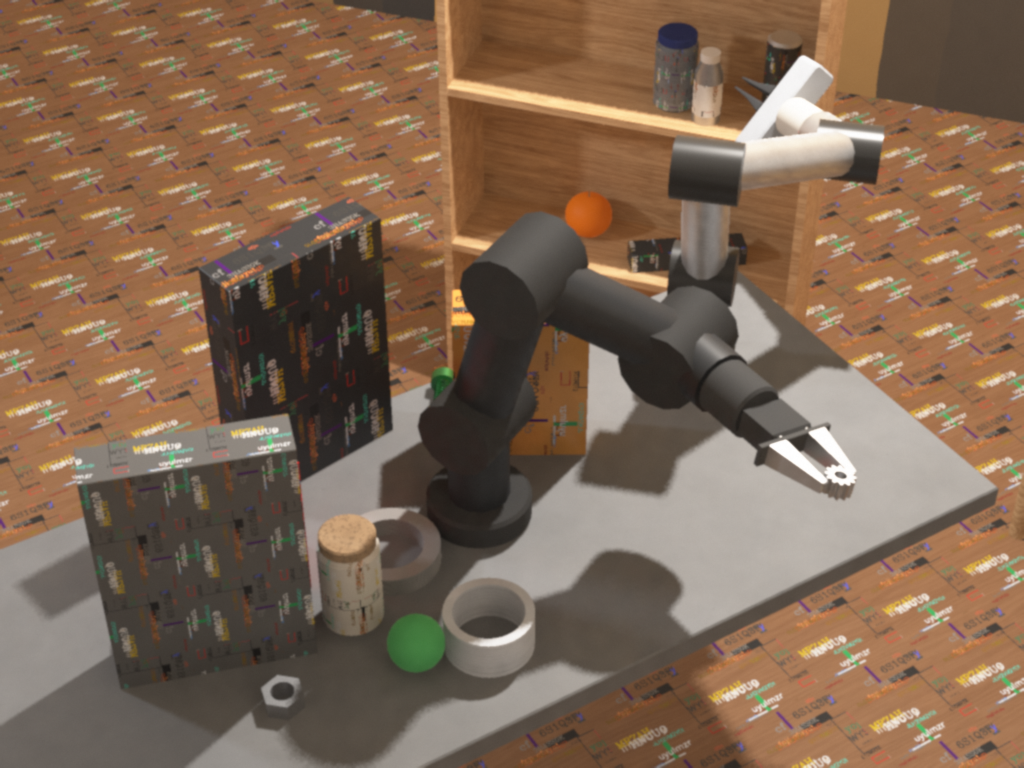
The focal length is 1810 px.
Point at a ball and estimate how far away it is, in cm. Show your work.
Pixel: (416, 643)
Edges: (387, 643), (444, 643)
Span in pixels = 444 - 387 = 57 px
Physical span ~ 5.8 cm
Depth = focal length * physical span / span in pixels = 1810 * 5.8 / 57 = 184.2 cm
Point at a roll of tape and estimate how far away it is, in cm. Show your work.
Pixel: (495, 650)
Edges: (488, 578), (488, 677)
Span in pixels = 677 - 578 = 99 px
Physical span ~ 10.5 cm
Depth = focal length * physical span / span in pixels = 1810 * 10.5 / 99 = 192.0 cm
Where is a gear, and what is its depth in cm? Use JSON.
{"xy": [839, 482], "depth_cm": 170.4}
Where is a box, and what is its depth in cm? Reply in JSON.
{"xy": [305, 332], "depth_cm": 196.1}
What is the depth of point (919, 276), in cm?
353.0
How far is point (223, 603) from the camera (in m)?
1.802
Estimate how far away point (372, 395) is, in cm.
209.1
